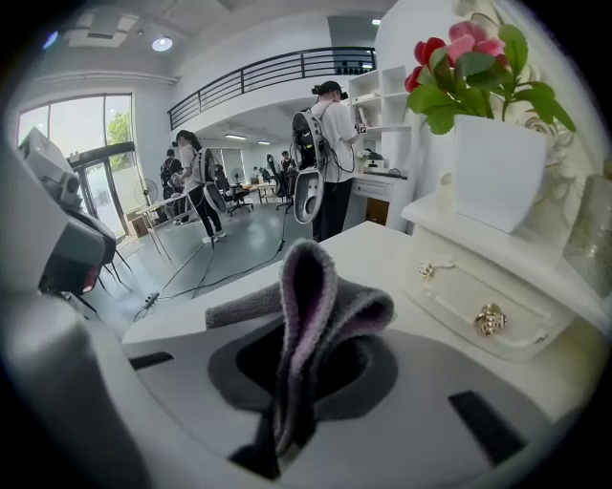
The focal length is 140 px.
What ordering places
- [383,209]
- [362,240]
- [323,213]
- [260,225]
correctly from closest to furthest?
[362,240]
[323,213]
[383,209]
[260,225]

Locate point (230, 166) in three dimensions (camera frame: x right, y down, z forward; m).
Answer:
(-2.525, -2.551, 4.283)

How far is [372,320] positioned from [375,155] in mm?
2697

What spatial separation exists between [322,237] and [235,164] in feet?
15.122

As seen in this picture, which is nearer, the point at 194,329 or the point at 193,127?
the point at 194,329

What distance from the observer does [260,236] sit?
2036 millimetres

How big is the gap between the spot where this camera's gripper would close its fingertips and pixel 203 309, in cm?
10.9

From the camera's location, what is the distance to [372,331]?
63 mm

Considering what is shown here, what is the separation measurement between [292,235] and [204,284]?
1.234 m

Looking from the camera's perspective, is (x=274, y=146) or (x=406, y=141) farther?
(x=274, y=146)

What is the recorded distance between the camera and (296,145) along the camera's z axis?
1114 mm

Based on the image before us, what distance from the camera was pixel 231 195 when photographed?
283.4 centimetres

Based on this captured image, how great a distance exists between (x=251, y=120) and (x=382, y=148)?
11.090 feet

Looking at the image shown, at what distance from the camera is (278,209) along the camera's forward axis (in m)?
3.106

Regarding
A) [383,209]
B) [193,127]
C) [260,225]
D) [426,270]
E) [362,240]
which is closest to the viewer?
[426,270]

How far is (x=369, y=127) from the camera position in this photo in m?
1.269

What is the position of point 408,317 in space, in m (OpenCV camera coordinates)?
(0.095, 0.070, 0.107)

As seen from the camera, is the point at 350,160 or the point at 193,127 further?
the point at 193,127

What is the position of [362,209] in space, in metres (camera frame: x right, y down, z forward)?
(0.783, -0.435, 1.865)

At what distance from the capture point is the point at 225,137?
3810mm

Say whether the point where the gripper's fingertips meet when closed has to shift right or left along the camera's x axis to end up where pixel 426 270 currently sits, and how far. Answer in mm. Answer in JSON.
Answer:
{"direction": "right", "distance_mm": 109}

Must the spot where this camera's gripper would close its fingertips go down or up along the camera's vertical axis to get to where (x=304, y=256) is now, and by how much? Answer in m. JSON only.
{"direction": "up", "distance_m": 0.046}

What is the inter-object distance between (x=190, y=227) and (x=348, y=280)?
3.521m

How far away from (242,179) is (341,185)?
13.734 ft

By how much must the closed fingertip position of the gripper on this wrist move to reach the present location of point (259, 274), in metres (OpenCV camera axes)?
(-0.052, -0.010, 0.073)

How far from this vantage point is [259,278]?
17.3 cm

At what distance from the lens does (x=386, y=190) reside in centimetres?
106.8
